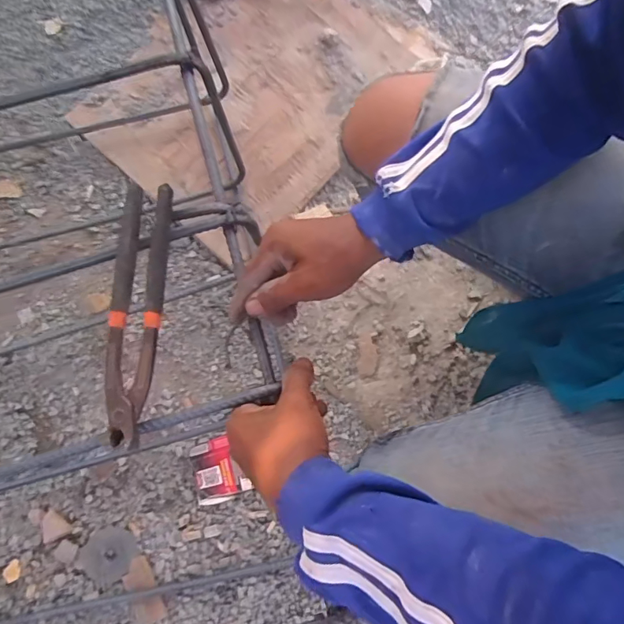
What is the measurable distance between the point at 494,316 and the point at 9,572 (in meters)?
0.683

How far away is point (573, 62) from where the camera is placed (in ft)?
1.053

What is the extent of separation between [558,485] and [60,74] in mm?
899

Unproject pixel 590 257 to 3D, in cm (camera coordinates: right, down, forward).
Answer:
(24.0, -4.7, 42.1)

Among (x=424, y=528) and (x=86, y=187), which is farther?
(x=86, y=187)

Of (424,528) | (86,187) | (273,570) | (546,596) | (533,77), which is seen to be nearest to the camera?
(546,596)

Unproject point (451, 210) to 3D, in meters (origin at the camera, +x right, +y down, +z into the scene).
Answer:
(0.106, -0.077, 0.374)

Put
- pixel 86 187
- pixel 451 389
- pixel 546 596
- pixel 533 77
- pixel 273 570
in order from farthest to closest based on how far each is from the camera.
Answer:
1. pixel 86 187
2. pixel 451 389
3. pixel 273 570
4. pixel 533 77
5. pixel 546 596

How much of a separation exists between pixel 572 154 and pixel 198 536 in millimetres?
604

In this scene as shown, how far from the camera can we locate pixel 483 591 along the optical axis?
253 mm

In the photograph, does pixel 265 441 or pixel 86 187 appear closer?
pixel 265 441

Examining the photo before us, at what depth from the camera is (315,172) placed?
0.754 m

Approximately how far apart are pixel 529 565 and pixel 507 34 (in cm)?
87.9

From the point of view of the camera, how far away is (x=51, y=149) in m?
0.771

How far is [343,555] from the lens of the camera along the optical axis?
29.6 cm

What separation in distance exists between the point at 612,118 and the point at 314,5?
2.077 ft

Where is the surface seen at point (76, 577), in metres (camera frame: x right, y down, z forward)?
(-0.303, 0.341, 0.627)

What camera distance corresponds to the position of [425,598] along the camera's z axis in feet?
0.868

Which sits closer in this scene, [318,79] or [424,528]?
[424,528]

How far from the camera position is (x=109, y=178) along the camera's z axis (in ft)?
2.485

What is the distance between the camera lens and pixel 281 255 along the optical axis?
38.2 cm

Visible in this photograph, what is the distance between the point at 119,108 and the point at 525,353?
699mm

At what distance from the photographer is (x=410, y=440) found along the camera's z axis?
0.395 meters
